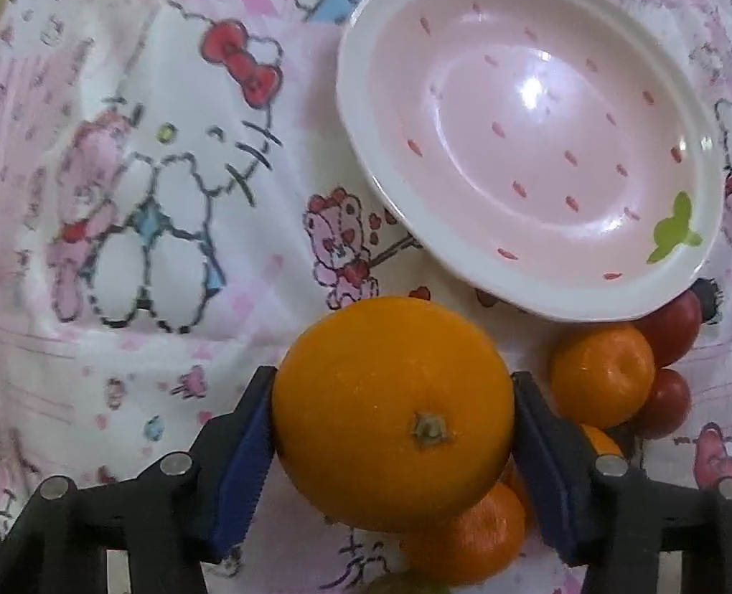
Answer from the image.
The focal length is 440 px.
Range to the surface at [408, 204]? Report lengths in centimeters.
The depth is 15.1 cm.
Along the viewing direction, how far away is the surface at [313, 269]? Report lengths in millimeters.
Depth: 158 mm.
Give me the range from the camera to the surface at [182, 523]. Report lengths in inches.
The depth is 2.6 in.
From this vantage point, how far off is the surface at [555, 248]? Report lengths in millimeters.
Approximately 176 mm.
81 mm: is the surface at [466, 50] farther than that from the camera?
Yes.
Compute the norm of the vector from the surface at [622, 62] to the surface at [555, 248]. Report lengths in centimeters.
About 13.1 cm apart.
